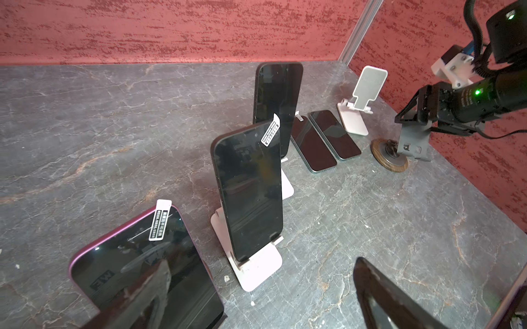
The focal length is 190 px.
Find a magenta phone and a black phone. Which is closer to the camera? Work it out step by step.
Magenta phone: pixel (112, 262), depth: about 12.8 cm
Black phone: pixel (344, 149), depth: about 43.2 cm
Comparison: 12.8 < 43.2
Closer: magenta phone
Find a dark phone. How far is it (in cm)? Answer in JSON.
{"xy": [246, 162], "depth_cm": 17.3}
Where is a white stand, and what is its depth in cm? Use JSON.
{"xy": [257, 269], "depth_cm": 25.3}
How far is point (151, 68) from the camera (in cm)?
45.2
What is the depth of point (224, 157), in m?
0.16
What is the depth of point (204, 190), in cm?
30.8
